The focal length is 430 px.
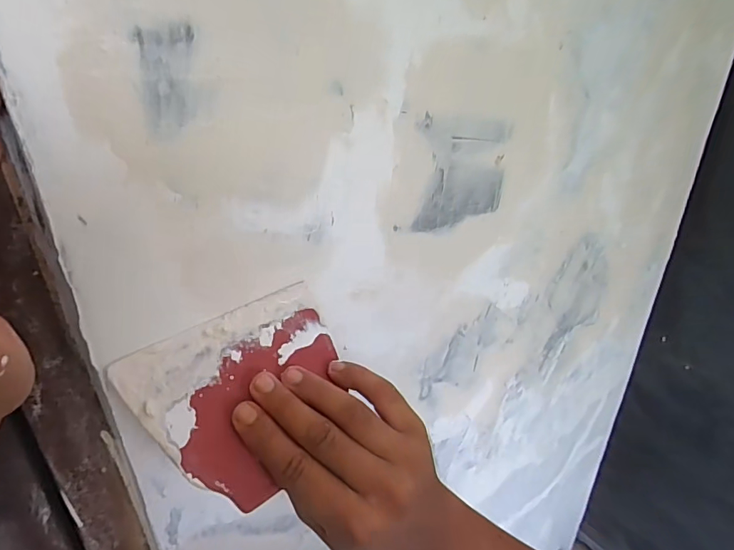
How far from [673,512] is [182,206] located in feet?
4.871

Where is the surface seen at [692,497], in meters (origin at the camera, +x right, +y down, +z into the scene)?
(0.829, 0.567, 1.108)

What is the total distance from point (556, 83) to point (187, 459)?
0.425m

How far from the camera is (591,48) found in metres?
0.418

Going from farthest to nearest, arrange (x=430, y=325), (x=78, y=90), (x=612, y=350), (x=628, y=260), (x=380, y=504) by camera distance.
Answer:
(x=612, y=350), (x=628, y=260), (x=430, y=325), (x=380, y=504), (x=78, y=90)

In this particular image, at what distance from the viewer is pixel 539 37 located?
369mm

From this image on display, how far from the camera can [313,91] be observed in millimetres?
257

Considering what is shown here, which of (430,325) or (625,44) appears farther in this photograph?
(625,44)

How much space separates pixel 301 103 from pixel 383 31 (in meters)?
0.075

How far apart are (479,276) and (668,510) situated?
121.4cm

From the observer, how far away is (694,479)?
3.535ft

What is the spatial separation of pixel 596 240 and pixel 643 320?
34.2 cm

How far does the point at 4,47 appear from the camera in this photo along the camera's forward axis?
0.170 meters

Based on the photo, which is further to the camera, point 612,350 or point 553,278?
point 612,350

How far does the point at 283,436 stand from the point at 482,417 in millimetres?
382

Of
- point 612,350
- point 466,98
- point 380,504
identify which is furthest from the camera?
point 612,350

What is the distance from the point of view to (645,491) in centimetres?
122.0

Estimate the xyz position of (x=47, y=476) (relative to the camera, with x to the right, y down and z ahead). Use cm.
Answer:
(-19.7, 12.4, 26.8)

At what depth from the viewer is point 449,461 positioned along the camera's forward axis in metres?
0.527

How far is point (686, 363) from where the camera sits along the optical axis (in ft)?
3.114

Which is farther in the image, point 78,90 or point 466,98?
point 466,98

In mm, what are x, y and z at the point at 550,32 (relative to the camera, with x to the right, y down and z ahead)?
(158, -209, 375)

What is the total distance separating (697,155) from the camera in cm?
67.2
